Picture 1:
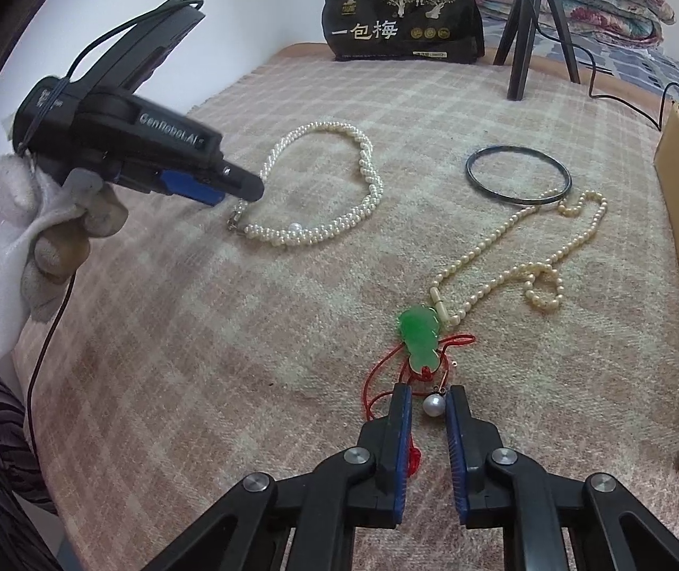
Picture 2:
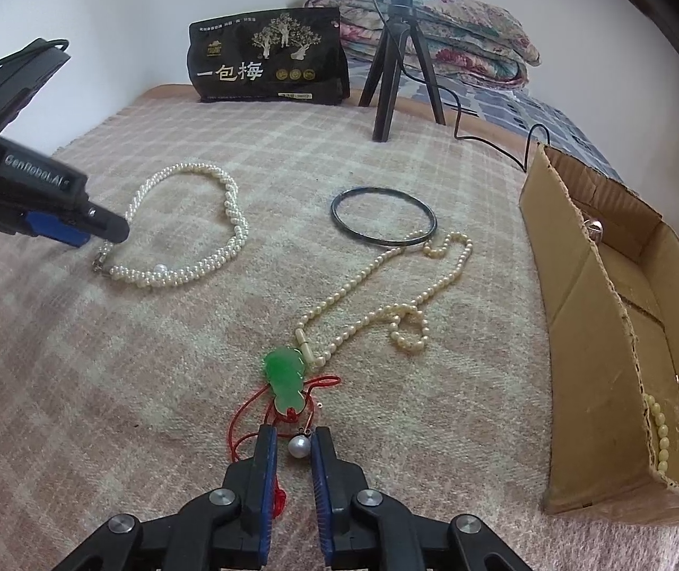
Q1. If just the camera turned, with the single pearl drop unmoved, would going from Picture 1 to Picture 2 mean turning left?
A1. no

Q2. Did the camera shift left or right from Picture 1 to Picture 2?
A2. right

